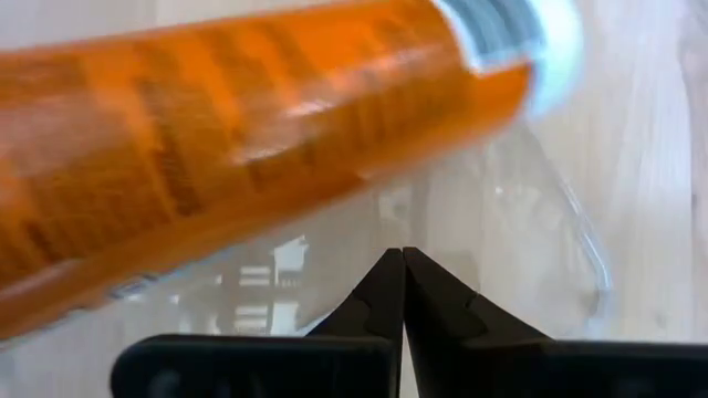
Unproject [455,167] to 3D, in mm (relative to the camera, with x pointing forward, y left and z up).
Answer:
(152, -42, 15)

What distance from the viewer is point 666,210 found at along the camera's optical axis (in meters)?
0.159

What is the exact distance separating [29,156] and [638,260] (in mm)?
210

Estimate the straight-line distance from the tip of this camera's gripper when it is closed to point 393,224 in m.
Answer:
0.040

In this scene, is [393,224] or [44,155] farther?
[393,224]

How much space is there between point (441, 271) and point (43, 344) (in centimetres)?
15.1

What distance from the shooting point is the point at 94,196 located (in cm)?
7.3

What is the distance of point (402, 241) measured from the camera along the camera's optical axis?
0.148m

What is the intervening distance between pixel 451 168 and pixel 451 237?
2.9 centimetres

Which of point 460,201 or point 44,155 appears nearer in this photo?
point 44,155

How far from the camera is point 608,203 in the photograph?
0.157 meters

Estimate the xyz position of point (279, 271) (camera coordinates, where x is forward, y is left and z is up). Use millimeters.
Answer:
(143, 31, -28)

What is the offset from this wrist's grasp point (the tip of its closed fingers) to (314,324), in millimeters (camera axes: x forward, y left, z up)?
(33, 27, -30)

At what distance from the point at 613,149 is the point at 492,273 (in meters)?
0.079

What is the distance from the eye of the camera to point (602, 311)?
0.153 metres

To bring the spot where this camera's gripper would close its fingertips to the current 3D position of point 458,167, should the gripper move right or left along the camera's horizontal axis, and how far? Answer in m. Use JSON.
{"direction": "right", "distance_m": 0.033}

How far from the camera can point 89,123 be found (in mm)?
72

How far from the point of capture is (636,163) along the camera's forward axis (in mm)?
159

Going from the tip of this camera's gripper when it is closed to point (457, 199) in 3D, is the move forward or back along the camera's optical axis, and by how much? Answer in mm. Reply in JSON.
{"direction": "forward", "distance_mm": 42}

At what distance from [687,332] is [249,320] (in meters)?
0.188

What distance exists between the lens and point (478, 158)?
6.04 inches

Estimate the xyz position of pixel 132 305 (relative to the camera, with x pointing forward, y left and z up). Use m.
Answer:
(0.138, 0.087, -0.040)

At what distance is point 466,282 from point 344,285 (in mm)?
51

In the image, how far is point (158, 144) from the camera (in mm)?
75
